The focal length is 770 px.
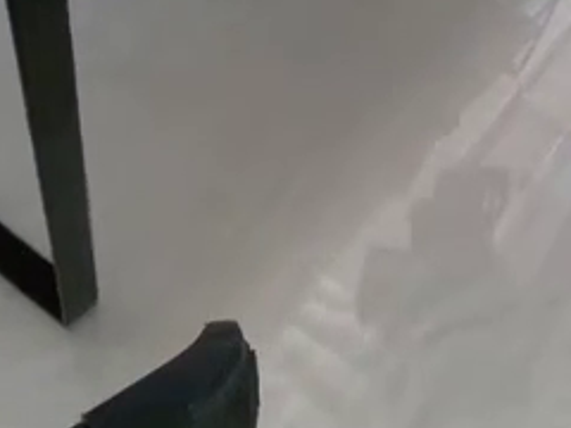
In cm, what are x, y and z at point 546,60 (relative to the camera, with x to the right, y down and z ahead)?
(10.9, -6.4, 31.3)

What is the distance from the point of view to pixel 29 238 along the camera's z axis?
0.762ft

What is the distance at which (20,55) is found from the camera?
0.451 feet

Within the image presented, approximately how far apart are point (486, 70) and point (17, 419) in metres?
0.211

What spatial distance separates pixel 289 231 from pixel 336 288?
0.081 feet

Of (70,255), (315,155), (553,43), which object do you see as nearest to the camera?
(70,255)

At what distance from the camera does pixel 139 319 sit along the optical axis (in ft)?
0.731

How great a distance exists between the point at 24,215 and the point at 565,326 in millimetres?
170

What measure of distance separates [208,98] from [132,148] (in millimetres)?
34

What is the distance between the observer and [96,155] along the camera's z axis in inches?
10.03

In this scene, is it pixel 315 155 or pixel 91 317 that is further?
pixel 315 155

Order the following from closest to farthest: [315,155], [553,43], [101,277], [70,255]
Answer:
1. [70,255]
2. [101,277]
3. [315,155]
4. [553,43]

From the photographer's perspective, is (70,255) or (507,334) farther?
(507,334)

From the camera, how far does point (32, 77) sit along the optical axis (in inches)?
5.61

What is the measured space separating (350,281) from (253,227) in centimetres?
3.5

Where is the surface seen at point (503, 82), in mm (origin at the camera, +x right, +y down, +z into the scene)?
(87, -53, 301)

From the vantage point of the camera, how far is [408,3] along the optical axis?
1.055 ft

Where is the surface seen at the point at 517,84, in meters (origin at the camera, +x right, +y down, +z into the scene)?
(0.093, -0.052, 0.301)

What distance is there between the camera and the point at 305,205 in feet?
0.831

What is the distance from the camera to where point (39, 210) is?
23.9cm

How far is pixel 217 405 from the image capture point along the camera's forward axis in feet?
0.282

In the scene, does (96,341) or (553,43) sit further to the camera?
(553,43)

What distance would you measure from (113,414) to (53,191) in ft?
0.339
